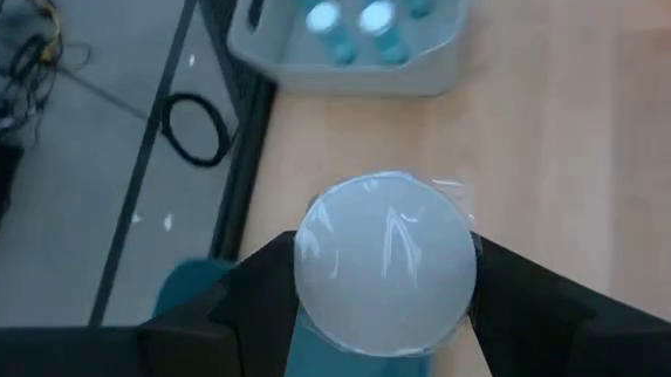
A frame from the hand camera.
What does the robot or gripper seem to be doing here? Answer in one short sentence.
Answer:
It seems to be holding a round, whitish object above a wooden surface.
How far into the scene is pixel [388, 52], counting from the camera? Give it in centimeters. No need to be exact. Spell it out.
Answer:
thirty-three centimetres
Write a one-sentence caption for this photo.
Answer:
A view down past black gripper fingers to a wooden tabletop, with a light-coloured bin at the top and cables on the floor to the left.
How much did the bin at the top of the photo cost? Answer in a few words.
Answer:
Can't tell from the photo.
